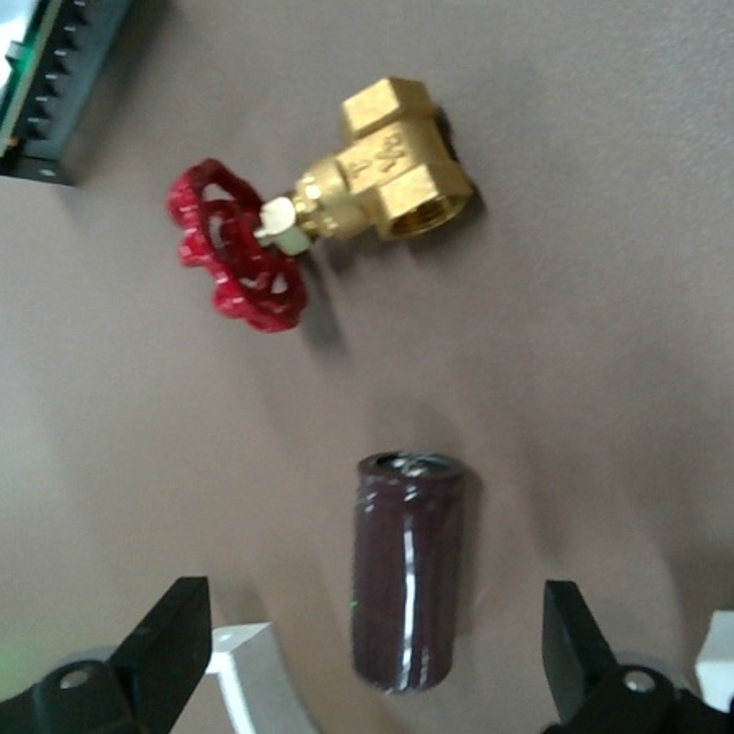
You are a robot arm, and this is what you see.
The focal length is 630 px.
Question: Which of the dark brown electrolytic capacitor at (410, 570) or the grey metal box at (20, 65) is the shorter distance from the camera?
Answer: dark brown electrolytic capacitor

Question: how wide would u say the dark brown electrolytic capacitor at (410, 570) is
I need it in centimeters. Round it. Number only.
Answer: 3

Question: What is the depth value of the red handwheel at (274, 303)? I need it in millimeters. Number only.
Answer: 176

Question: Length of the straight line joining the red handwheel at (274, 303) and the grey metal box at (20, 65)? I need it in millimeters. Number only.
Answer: 128

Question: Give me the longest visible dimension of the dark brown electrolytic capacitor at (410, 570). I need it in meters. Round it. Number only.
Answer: 0.07

